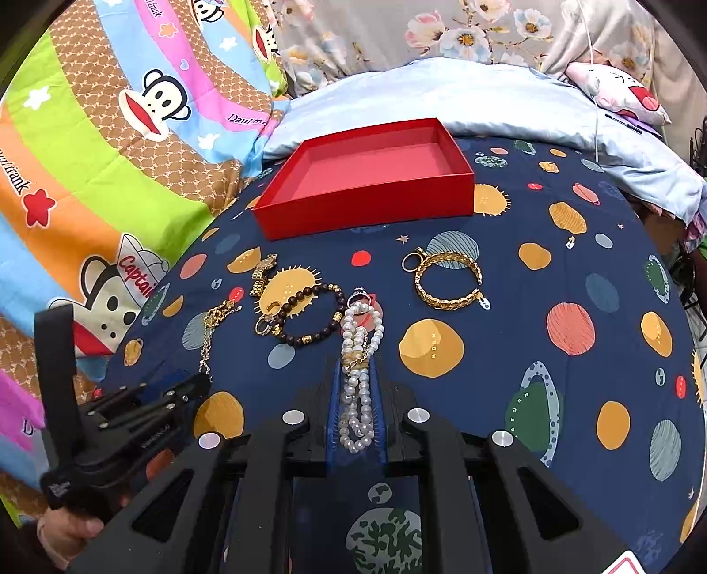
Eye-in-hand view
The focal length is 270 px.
Estimate depth: the point at [181, 198]. Answer in m.
approx. 0.395 m
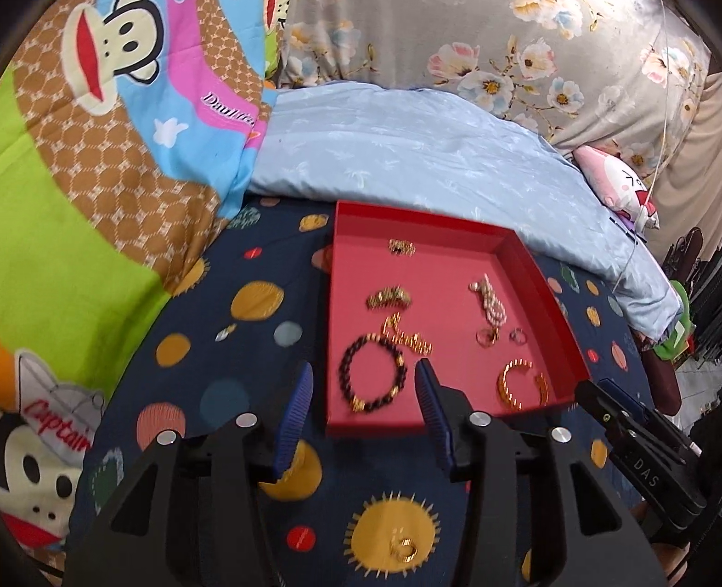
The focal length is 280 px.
Estimate depth: the point at [423, 64]. Answer in m.
approx. 0.768 m
